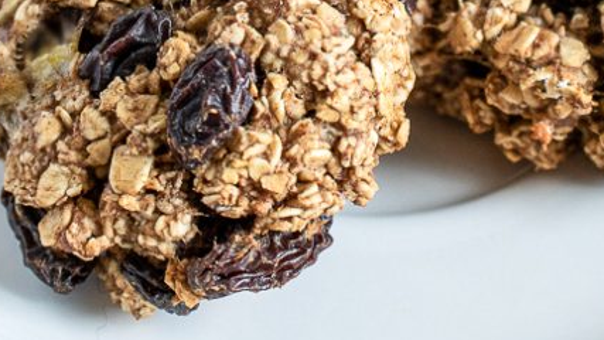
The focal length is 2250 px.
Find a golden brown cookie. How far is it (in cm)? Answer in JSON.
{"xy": [188, 82], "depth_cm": 28.5}
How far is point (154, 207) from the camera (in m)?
0.288
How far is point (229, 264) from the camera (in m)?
0.287
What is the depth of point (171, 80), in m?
0.291
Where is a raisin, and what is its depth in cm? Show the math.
Location: (252, 258)
Edges: (186, 272), (330, 241)
Size in pixels = √((330 - 186)² + (272 - 241)²) = 147 px
True size ≈ 1.9 cm
Distance from the camera = focal length · true size / size in pixels = 2250 · 1.9 / 147 = 29.1 cm
